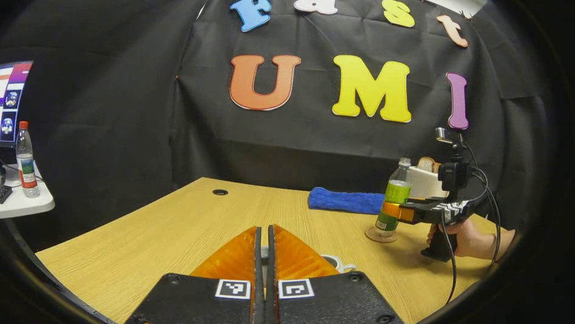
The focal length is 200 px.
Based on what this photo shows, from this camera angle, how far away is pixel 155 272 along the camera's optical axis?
19.3 cm

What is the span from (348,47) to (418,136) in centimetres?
51.8

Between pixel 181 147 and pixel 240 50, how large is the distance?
0.613 metres

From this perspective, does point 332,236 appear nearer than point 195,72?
Yes

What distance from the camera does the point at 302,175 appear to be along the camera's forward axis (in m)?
0.762

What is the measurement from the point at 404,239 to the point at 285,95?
712 mm

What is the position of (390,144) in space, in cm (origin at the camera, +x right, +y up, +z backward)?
(41.1, 6.8, -69.0)

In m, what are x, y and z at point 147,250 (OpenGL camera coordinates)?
(-0.233, -0.183, -0.238)

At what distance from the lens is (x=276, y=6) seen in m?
0.719

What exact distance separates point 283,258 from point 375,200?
589mm

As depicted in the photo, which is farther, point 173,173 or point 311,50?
point 173,173

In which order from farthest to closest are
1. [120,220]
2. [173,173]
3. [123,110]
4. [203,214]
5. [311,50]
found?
[173,173]
[311,50]
[123,110]
[203,214]
[120,220]

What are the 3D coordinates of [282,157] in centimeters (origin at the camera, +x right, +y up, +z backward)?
(-2.1, 2.1, -76.0)

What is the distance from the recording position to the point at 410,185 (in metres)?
0.366

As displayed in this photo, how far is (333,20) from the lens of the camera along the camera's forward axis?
682mm

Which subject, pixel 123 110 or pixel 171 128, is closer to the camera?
pixel 123 110

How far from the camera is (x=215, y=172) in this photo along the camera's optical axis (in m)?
0.832

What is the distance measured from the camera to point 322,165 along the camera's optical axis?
74.0 centimetres

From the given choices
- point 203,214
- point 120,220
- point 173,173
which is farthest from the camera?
point 173,173

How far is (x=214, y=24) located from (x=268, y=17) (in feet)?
0.970

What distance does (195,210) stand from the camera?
0.456m

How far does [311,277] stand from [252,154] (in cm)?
72.2

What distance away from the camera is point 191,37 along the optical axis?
73.8cm
